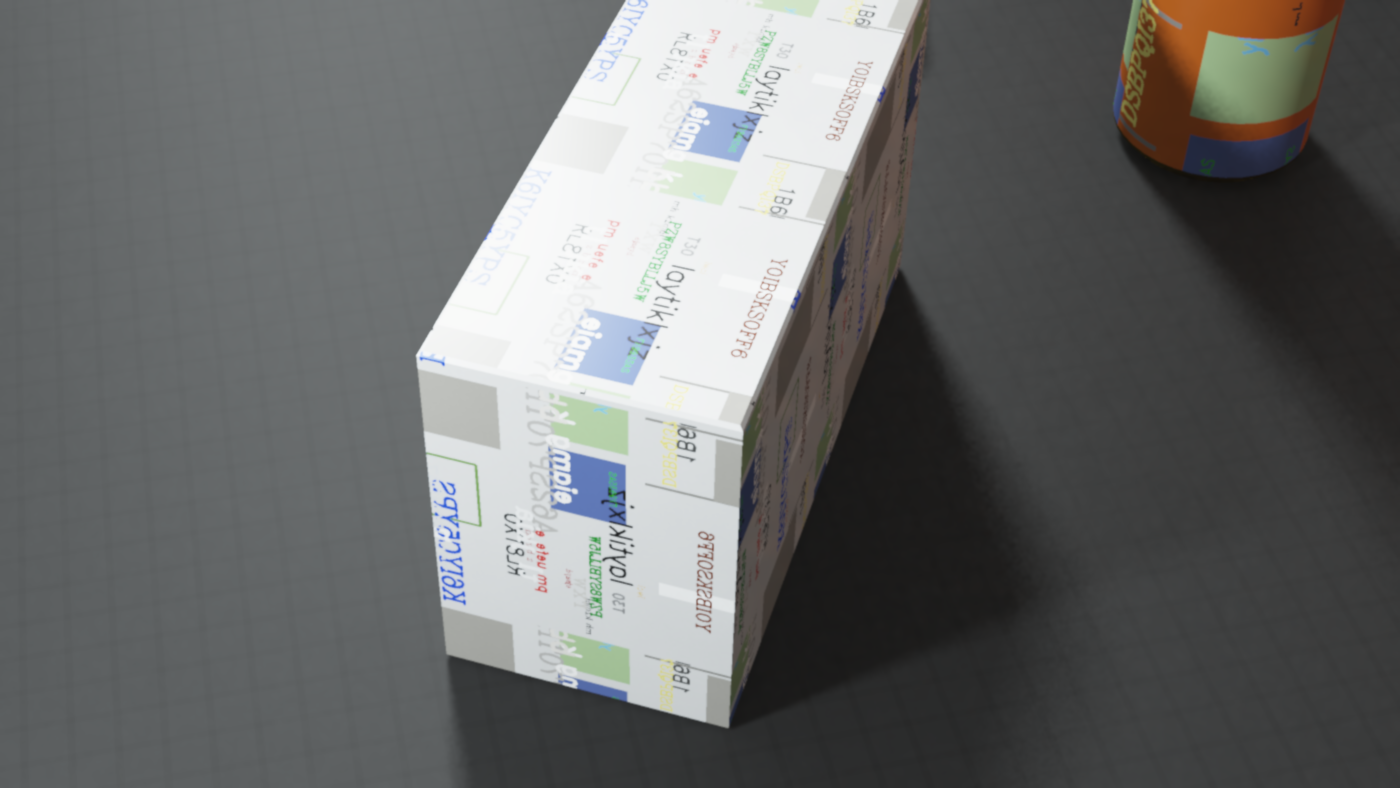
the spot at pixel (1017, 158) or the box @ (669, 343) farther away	The spot at pixel (1017, 158)
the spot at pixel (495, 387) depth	396 millimeters
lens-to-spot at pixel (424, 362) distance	398 millimeters
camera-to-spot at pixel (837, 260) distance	447 millimeters
